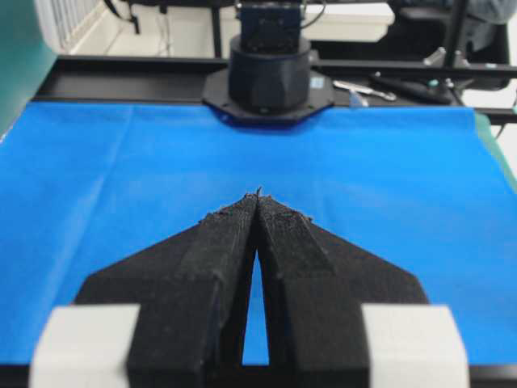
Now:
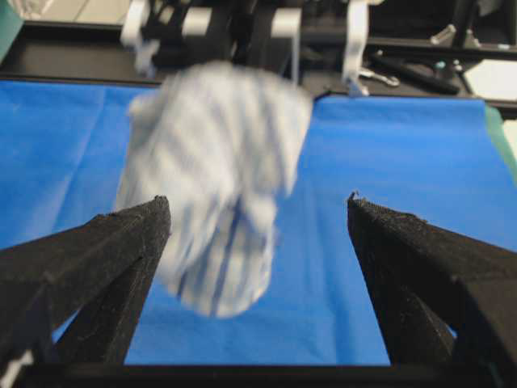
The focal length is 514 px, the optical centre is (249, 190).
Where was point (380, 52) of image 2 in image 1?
[378, 73]
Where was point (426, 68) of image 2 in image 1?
[420, 85]
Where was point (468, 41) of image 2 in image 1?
[457, 61]
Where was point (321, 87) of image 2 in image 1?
[326, 100]
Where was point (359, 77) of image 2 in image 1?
[360, 93]
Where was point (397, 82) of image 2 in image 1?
[394, 97]
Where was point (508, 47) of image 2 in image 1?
[495, 66]
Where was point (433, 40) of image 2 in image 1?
[426, 62]
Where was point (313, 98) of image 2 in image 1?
[318, 109]
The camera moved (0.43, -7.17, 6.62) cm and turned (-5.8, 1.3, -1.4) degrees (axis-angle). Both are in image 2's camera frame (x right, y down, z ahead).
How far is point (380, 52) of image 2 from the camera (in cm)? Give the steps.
Match in image 1: (378, 73)
Lens distortion: small
Without the rotation = (378, 73) rotated by (5.8, -1.3, 1.4) degrees = (373, 21)
Parallax in y = 21 − 52 = -31 px
Pixels from centre = 21 − 190 = -169 px
Depth = (focal length × move down − pixels from centre × move ahead) / parallax = (514 × (-7.17) − (-169) × 6.62) / (-31) = (-3685.38 − (-1118.78)) / (-31) = -2566.6 / (-31) = 82.8 cm
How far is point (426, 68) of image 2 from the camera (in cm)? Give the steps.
Match in image 1: (420, 85)
Lens distortion: small
Without the rotation = (420, 85) rotated by (5.8, -1.3, 1.4) degrees = (415, 35)
Parallax in y = 35 − 68 = -33 px
Pixels from centre = 35 − 190 = -155 px
Depth = (focal length × move down − pixels from centre × move ahead) / parallax = (514 × (-7.17) − (-155) × 6.62) / (-33) = (-3685.38 − (-1026.1)) / (-33) = -2659.28 / (-33) = 80.6 cm
